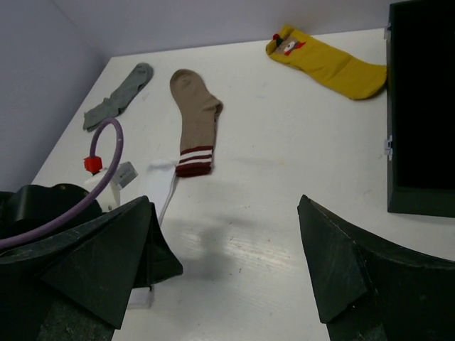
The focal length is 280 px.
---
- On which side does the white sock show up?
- Left.
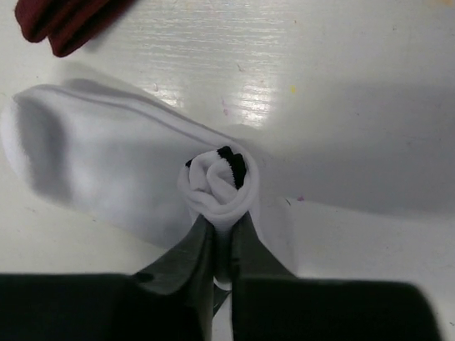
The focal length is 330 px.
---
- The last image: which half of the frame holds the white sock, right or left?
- Left.
